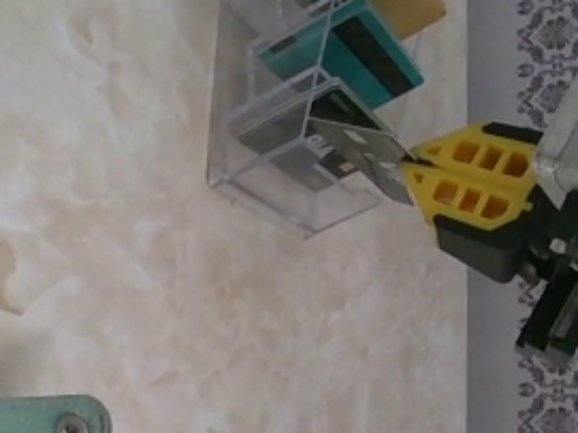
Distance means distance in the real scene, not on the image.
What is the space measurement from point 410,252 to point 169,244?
0.320 metres

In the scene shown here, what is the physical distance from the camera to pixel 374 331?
0.569 m

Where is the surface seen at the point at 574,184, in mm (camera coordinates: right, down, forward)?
(89, -9, 281)

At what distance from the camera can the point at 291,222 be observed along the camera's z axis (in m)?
0.462

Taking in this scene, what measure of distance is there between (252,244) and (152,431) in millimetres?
123

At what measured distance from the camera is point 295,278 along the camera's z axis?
0.468m

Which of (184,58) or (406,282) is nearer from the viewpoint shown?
(184,58)

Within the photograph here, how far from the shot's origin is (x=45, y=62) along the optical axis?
0.300m

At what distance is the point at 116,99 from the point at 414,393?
1.263ft

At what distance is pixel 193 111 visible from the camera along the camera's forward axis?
0.386 meters

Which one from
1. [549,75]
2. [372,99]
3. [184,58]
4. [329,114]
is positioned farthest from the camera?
[549,75]

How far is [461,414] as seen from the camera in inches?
29.32

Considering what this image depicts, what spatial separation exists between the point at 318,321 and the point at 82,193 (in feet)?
0.706

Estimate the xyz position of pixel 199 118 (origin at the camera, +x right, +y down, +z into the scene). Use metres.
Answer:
(-0.042, -0.044, 0.391)

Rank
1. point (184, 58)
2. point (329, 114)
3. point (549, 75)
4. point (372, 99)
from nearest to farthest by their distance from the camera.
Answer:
1. point (184, 58)
2. point (329, 114)
3. point (372, 99)
4. point (549, 75)

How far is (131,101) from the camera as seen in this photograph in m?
0.345

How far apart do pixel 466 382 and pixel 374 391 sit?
0.748ft

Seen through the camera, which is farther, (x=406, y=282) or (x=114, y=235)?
(x=406, y=282)

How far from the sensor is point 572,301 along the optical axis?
32.7 cm

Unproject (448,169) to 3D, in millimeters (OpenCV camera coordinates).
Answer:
(66, -19, 369)

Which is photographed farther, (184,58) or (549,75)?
(549,75)

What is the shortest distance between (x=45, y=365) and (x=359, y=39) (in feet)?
0.723

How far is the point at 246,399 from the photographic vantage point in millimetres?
409
